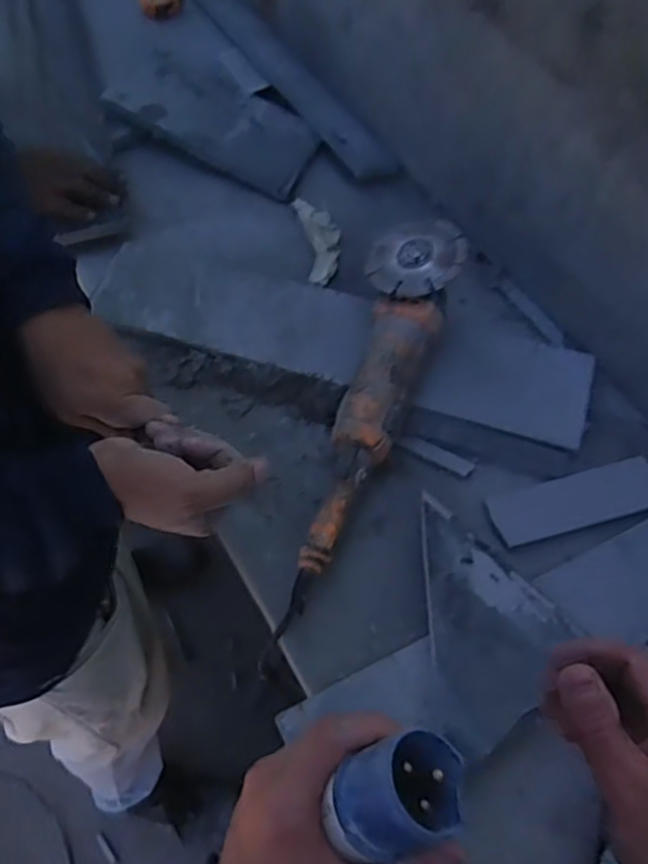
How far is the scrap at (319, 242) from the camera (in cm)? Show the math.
Endpoints: (303, 199), (323, 286)
Real size: about 11.7 cm
Size in pixels = sqrt((323 - 303)^2 + (286 - 199)^2) = 89 px
Focal length: about 680 px
Depth = focal length * real size / size in pixels = 680 * 11.7 / 89 = 89.4 cm
